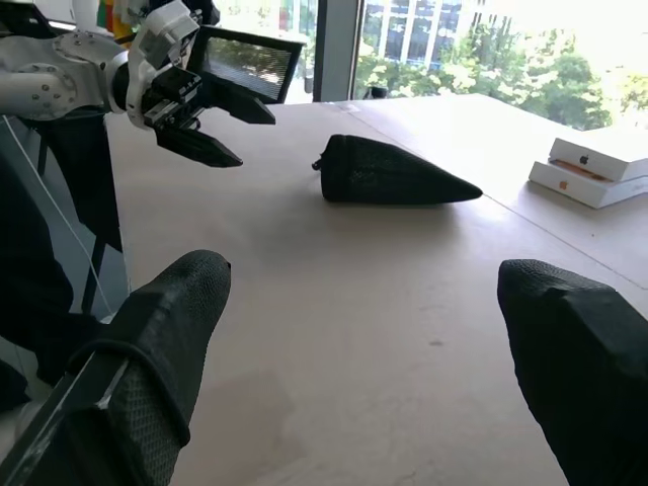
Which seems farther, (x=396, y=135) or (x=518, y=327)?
(x=396, y=135)

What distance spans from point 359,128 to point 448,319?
43.4cm

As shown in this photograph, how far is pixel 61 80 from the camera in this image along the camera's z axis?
13.89 inches

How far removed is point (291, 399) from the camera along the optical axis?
0.714 feet

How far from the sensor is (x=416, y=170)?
16.16 inches

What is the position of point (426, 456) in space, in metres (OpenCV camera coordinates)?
(0.053, 0.104, 0.196)

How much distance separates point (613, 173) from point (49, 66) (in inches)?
22.97

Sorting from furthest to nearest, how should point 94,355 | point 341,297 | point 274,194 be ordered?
point 274,194
point 341,297
point 94,355

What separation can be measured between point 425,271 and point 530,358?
249 mm

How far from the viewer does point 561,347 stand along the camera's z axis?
0.070 metres

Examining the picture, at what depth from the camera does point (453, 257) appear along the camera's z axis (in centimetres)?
34.6

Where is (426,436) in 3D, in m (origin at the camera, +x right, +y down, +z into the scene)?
(0.055, 0.099, 0.204)

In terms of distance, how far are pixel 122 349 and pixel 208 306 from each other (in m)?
0.030

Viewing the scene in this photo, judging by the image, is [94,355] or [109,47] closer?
[94,355]

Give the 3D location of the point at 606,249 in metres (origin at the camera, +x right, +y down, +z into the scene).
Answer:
(0.276, 0.005, 0.382)

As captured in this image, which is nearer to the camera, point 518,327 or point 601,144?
point 518,327

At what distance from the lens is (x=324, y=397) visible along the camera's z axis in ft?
0.723

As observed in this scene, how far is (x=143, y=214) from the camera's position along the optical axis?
360 mm

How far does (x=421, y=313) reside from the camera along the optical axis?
11.17 inches

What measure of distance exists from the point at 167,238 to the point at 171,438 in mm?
291

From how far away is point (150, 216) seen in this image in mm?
359

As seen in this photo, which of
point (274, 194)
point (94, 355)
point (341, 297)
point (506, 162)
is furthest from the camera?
point (506, 162)

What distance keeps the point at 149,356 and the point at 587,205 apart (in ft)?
1.722
